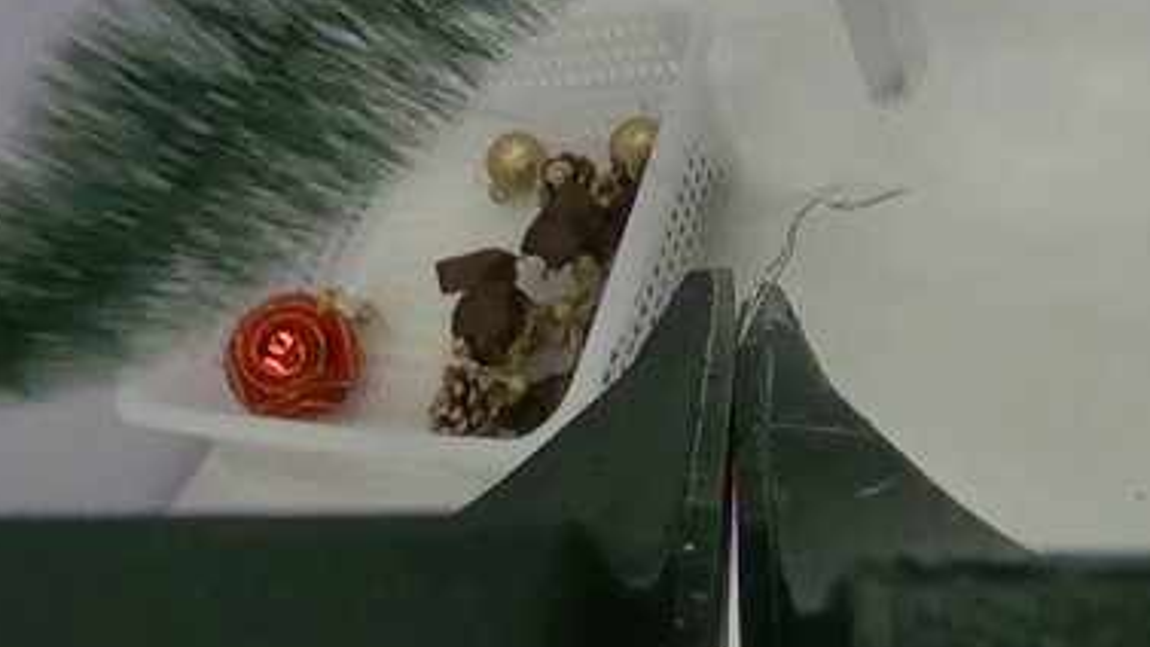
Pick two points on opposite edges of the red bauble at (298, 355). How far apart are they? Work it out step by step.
Real size ≈ 7.5 cm
Edge pixels: (227, 355), (361, 355)
Apparent size = 361 - 227 = 134 px
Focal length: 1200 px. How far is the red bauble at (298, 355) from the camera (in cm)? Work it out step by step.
Distance from the camera = focal length · real size / apparent size = 1200 · 7.5 / 134 = 67.2 cm
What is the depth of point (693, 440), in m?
0.092
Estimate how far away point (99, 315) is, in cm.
33.2
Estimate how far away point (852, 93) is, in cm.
66.8
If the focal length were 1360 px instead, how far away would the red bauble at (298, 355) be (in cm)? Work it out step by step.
Distance from the camera = focal length · real size / apparent size = 1360 · 7.5 / 134 = 76.1 cm
